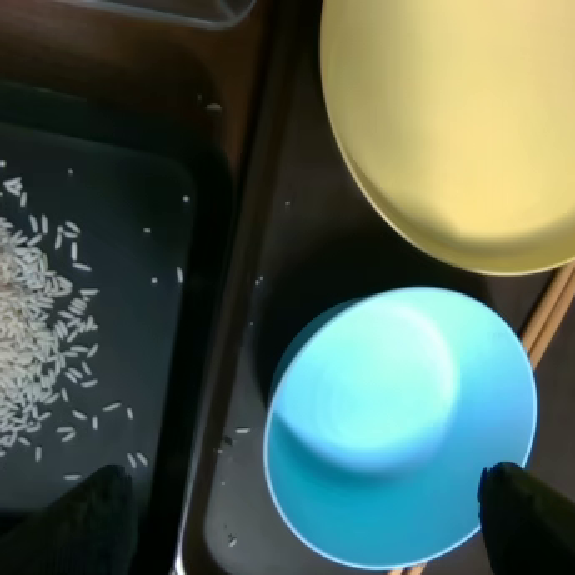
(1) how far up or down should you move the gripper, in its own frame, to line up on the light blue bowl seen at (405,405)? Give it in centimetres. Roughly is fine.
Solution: In the tool frame, the vertical correction needed to align with the light blue bowl seen at (405,405) is 9 cm down.
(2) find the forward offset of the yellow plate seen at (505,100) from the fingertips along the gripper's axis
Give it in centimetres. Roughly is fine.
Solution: 20 cm or so.
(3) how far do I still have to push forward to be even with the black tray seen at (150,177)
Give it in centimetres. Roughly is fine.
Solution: The black tray seen at (150,177): 15 cm.
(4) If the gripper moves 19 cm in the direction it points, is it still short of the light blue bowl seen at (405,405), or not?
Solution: Nope.
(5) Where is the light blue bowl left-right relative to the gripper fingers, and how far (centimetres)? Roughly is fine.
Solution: Looks like 5 cm right.
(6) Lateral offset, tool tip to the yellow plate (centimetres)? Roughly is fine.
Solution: For the yellow plate: 9 cm right.
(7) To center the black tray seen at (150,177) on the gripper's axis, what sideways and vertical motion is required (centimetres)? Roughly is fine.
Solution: The move is 6 cm left and 2 cm up.
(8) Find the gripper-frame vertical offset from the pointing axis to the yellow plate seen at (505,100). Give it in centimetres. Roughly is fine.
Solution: In the end effector's frame, the vertical correction needed to align with the yellow plate seen at (505,100) is 5 cm up.
